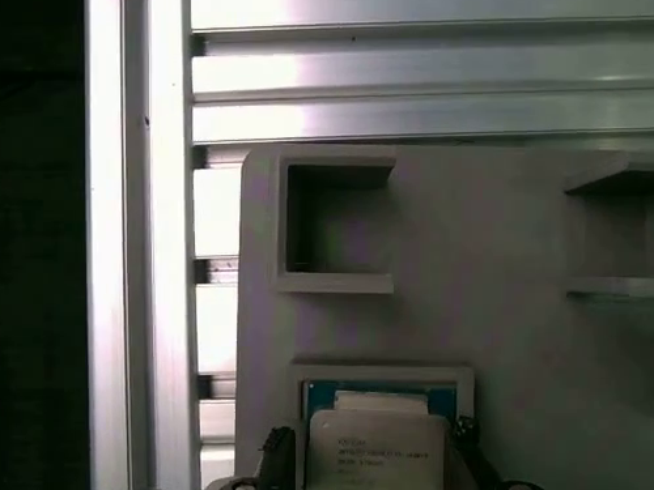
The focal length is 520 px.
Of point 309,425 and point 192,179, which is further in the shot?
point 192,179

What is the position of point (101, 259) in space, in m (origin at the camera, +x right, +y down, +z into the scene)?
(-0.078, 0.005, 0.180)

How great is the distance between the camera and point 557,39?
0.592ft

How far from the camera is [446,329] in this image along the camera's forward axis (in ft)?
0.56

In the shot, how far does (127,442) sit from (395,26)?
0.17 meters

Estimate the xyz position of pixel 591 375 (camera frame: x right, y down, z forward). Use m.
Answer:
(0.087, 0.043, 0.168)

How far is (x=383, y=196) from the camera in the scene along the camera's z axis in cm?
17.4

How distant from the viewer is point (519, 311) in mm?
170

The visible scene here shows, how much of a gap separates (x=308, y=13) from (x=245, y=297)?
10.1cm

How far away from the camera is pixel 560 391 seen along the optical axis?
16.9cm

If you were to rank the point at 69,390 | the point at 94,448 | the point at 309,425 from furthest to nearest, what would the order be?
the point at 69,390 > the point at 94,448 > the point at 309,425

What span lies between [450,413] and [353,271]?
5.4 cm

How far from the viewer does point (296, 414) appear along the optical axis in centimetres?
15.7

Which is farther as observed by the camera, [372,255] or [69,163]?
[69,163]

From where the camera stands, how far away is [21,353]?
1.02m

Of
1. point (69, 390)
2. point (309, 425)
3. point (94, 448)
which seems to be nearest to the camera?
point (309, 425)

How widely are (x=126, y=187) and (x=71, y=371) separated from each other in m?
0.97

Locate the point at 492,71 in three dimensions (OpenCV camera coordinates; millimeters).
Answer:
(58, -61, 180)

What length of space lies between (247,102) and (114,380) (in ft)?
0.35

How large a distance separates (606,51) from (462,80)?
0.171ft

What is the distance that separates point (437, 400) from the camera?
0.16 metres

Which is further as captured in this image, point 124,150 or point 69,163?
point 69,163

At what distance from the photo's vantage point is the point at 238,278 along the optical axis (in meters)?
0.17
